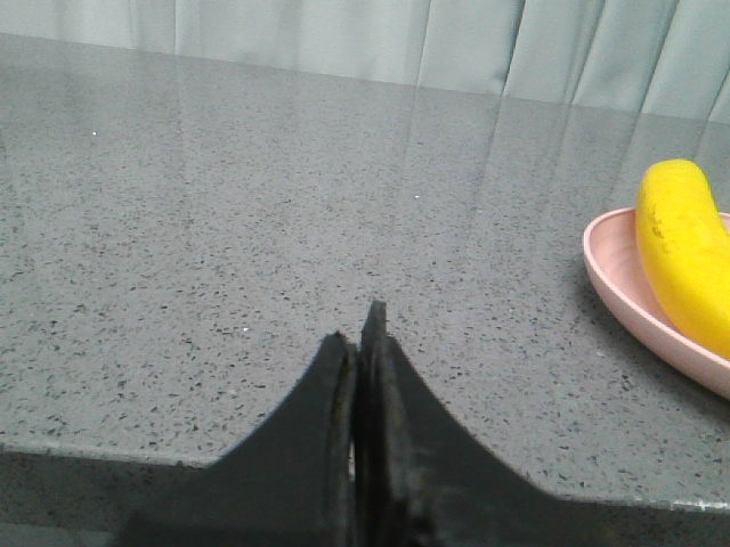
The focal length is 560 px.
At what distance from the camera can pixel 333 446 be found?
0.261 feet

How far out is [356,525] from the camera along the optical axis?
0.100 metres

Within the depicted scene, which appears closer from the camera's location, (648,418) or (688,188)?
(648,418)

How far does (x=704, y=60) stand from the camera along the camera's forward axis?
0.734 meters

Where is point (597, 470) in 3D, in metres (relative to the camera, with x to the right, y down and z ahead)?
(0.079, 0.076, 0.194)

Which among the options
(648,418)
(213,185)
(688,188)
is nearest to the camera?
(648,418)

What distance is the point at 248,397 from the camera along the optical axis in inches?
8.10

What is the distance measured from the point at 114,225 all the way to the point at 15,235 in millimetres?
46

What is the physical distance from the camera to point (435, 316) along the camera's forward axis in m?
0.266

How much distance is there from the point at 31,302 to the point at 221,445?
118 mm

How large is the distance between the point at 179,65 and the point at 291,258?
48.5 centimetres

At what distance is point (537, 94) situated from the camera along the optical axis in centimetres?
75.4

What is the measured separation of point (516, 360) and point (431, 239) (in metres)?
0.113

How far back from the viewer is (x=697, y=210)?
285mm

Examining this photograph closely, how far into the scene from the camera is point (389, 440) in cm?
7.9

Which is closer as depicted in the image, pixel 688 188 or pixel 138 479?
pixel 138 479

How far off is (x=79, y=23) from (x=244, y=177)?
0.494 meters

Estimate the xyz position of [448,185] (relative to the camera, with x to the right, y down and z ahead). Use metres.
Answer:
(0.063, -0.048, 0.426)

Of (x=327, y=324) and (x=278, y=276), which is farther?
(x=278, y=276)

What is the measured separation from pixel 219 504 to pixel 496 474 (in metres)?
0.033

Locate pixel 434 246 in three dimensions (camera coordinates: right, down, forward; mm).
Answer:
(40, -1, 331)

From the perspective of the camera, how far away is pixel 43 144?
405 millimetres

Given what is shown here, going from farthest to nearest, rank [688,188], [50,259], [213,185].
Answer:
[213,185] > [688,188] > [50,259]
